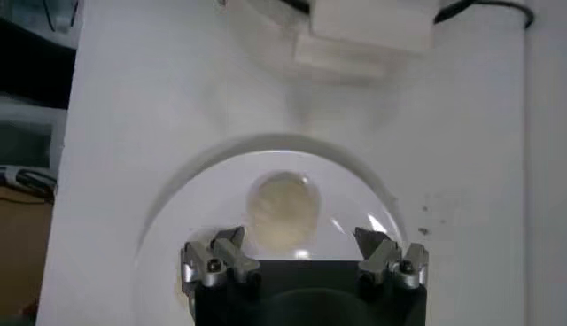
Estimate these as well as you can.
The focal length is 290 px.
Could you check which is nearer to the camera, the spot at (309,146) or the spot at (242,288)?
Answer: The spot at (242,288)
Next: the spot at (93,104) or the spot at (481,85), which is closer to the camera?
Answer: The spot at (93,104)
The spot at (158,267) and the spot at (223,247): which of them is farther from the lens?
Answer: The spot at (158,267)
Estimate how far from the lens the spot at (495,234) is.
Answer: 14.9in
